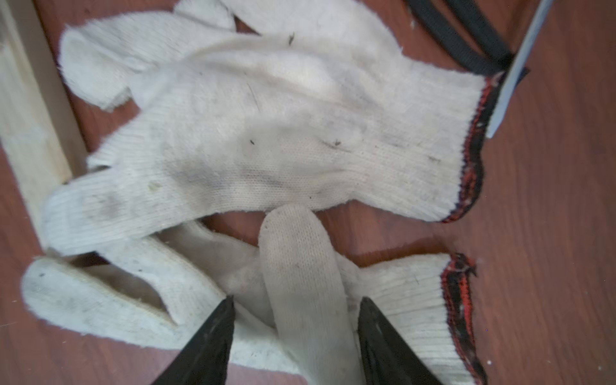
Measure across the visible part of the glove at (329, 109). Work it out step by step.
Real size ≈ 15.7 cm
Endpoints: (119, 128), (485, 95)
Size in pixels = sqrt((485 - 119)^2 + (128 - 95)^2) = 367 px
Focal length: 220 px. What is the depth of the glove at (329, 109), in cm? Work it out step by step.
Distance = focal length * real size / size in pixels = 220 * 15.7 / 367 = 9.4 cm
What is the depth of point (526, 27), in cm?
10.3
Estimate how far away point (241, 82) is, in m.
0.10
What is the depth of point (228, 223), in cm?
11.1
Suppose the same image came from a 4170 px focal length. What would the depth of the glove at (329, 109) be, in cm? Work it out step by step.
Distance = focal length * real size / size in pixels = 4170 * 15.7 / 367 = 178.4 cm
